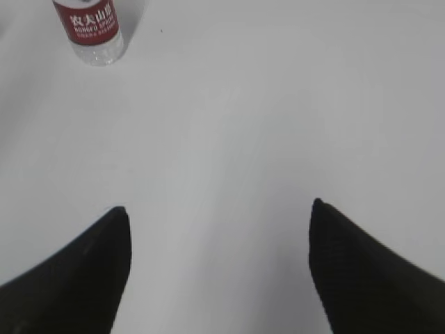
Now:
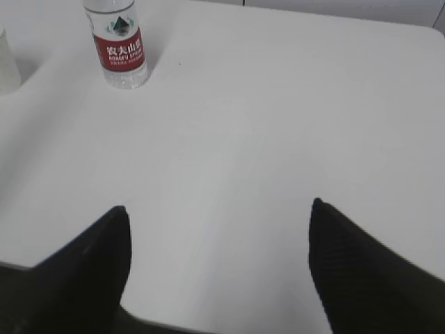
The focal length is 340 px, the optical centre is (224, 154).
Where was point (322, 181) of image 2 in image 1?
[325, 176]
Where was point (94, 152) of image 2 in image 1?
[62, 144]
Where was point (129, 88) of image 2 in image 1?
[103, 64]
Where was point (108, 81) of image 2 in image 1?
[77, 55]
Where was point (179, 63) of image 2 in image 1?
[161, 31]
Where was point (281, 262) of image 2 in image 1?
[277, 276]
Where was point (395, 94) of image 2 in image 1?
[410, 67]
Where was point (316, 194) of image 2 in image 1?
[317, 192]
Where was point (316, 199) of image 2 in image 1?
[316, 199]
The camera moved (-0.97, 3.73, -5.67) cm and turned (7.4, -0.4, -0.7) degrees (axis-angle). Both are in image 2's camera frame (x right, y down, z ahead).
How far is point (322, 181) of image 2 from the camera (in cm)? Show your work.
Same point in image 1: (325, 176)
Lens distortion: small
Without the rotation = (325, 176) rotated by (-7.4, 0.4, 0.7) degrees = (329, 222)
Shift in y = 222 - 181 = 41 px
Pixels from centre = 222 - 154 = 68 px
Depth = (focal length * move down - pixels from centre * move ahead) / shift = (340 * 3.73 - 68 * (-5.67)) / 41 = (1268.2 - (-385.56)) / 41 = 1653.76 / 41 = 40.3 cm
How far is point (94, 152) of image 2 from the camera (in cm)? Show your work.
Same point in image 1: (62, 144)
Lens distortion: small
Without the rotation = (62, 144) rotated by (-7.4, 0.4, 0.7) degrees = (64, 186)
Shift in y = 186 - 152 = 34 px
Pixels from centre = 186 - 154 = 32 px
Depth = (focal length * move down - pixels from centre * move ahead) / shift = (340 * 3.73 - 32 * (-5.67)) / 34 = (1268.2 - (-181.44)) / 34 = 1449.64 / 34 = 42.6 cm
